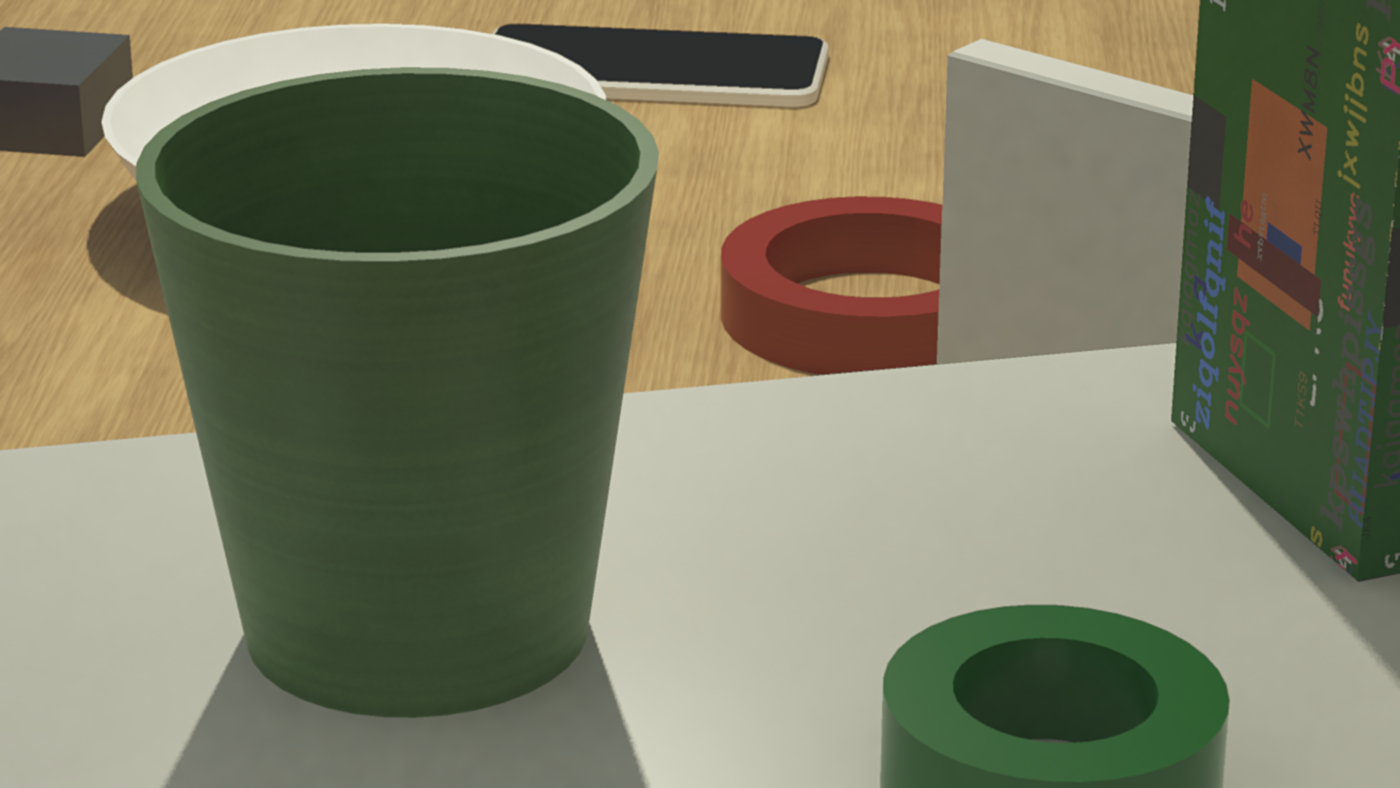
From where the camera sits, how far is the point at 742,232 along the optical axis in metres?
1.217

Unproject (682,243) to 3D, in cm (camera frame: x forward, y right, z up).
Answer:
(126.9, -0.7, 5.7)

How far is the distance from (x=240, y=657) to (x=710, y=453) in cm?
11.1

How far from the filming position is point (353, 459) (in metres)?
0.524

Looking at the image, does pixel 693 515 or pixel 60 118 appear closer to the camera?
pixel 693 515

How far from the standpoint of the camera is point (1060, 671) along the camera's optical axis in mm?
540

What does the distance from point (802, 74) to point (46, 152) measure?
0.313 metres

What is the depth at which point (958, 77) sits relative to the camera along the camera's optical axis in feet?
2.758

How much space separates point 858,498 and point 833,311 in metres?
0.534

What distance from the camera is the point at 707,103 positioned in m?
1.400

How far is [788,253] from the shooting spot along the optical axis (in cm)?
122.6

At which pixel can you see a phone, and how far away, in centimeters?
(688,63), 142.2 centimeters

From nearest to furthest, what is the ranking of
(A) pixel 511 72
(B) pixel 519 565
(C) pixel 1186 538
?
1. (B) pixel 519 565
2. (C) pixel 1186 538
3. (A) pixel 511 72

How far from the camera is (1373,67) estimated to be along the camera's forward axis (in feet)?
1.839

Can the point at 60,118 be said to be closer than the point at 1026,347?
No

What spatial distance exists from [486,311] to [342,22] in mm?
1001

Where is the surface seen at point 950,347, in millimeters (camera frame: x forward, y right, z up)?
(873, 65, 12)

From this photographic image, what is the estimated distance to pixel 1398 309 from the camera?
0.571m
